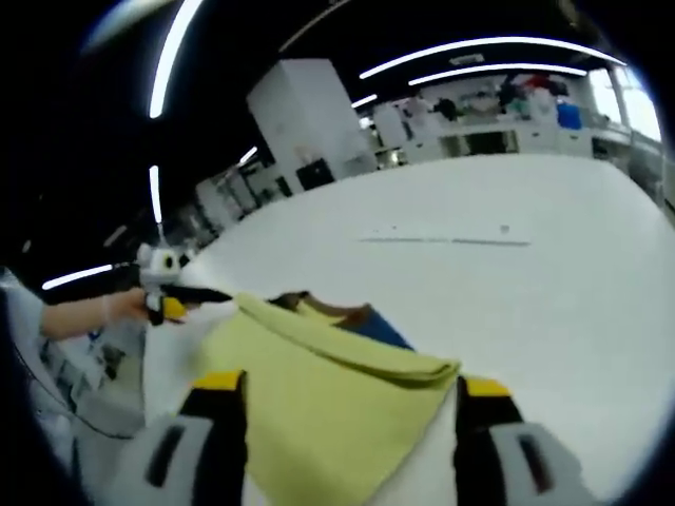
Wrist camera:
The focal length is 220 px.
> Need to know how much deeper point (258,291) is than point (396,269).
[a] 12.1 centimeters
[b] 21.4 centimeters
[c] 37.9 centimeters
a
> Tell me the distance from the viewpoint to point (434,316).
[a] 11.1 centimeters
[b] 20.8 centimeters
b
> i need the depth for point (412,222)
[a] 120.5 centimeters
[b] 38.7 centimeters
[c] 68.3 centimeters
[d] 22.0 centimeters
b
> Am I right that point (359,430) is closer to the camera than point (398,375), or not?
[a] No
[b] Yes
b
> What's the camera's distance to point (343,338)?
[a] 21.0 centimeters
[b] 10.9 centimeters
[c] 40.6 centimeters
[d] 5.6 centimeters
a
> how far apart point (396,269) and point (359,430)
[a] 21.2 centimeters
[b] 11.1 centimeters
a
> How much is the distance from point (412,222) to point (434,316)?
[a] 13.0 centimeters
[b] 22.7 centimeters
b
